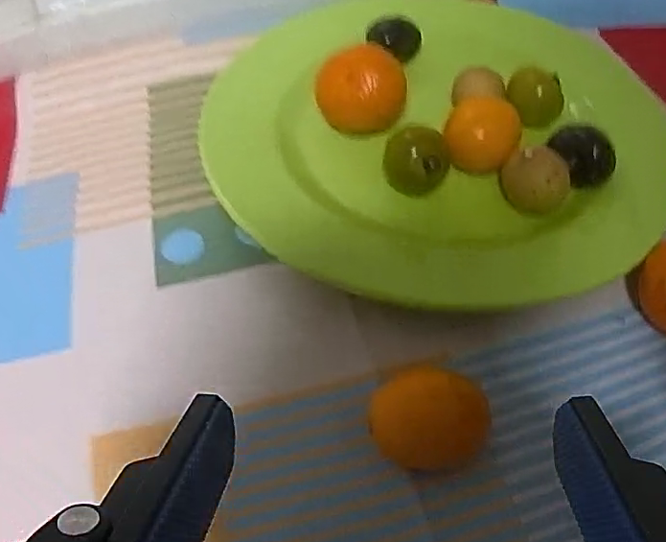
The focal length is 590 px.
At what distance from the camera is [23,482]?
0.173 meters

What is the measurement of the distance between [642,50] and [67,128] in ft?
1.135

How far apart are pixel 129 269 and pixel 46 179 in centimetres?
8.1

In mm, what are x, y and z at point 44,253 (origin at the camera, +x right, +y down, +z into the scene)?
(-126, -7, 235)

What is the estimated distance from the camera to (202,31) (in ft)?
1.006

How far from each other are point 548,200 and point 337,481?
0.428ft

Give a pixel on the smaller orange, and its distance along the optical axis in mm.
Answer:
(428, 417), 159 mm

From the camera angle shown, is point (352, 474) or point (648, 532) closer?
point (648, 532)

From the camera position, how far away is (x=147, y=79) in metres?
0.298

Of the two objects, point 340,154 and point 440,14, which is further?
point 440,14

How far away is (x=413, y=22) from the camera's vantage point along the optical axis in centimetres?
30.8

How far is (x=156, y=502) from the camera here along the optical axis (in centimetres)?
8.4

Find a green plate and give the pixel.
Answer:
[258,177]

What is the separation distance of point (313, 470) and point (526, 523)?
0.068 meters

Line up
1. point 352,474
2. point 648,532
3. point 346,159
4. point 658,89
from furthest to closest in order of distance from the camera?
point 658,89, point 346,159, point 352,474, point 648,532

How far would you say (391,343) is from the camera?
20.3cm

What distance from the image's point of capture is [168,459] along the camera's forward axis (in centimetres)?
9.5

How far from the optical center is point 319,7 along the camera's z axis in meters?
0.319

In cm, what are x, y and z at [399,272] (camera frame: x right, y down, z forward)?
(2.3, 0.1, 20.3)
